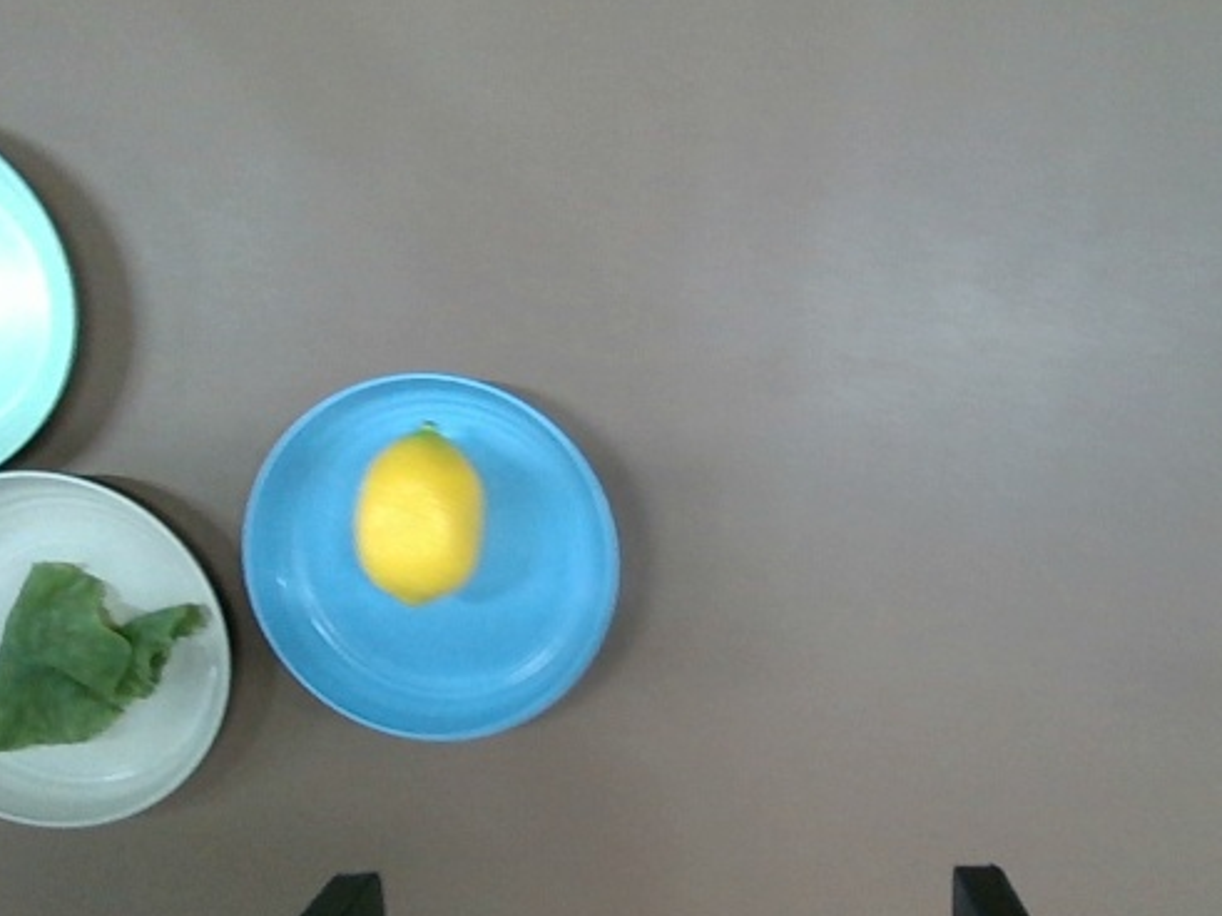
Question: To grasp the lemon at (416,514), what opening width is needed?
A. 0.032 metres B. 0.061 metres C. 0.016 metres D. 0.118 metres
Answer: B

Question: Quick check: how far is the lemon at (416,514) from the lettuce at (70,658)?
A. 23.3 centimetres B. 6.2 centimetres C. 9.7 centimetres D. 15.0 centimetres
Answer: A

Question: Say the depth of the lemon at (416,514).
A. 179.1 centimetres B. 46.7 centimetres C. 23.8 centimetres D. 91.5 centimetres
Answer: B

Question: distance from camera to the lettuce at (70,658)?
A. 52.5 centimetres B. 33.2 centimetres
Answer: A

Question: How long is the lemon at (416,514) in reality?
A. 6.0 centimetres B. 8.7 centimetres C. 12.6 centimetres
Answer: B

